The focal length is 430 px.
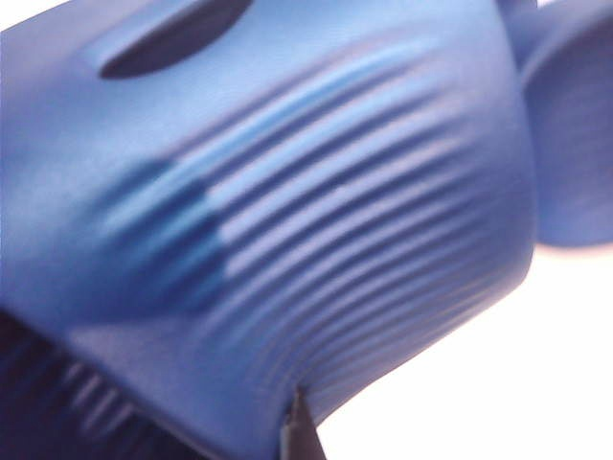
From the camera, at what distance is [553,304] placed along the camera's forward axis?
0.222m

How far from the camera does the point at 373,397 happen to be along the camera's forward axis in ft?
0.680

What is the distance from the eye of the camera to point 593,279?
22.4cm

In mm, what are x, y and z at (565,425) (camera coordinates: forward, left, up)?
(226, -130, -101)

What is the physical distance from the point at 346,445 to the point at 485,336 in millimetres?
86

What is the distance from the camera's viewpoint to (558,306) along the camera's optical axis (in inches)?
8.76

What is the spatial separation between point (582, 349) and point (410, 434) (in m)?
0.100

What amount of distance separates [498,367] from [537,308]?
3.6cm

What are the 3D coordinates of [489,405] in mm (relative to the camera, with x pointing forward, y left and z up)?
(218, -87, -87)

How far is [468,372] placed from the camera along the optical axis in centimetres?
21.6

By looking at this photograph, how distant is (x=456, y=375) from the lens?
0.215m

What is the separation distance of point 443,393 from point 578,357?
0.247 ft

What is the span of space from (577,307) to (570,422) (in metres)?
0.060

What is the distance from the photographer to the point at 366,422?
20.8cm

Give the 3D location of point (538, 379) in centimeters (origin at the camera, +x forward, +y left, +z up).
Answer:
(22.3, -11.4, -7.5)

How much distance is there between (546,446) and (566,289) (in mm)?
81

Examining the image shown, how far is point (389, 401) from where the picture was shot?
0.686 feet

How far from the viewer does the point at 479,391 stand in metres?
0.217
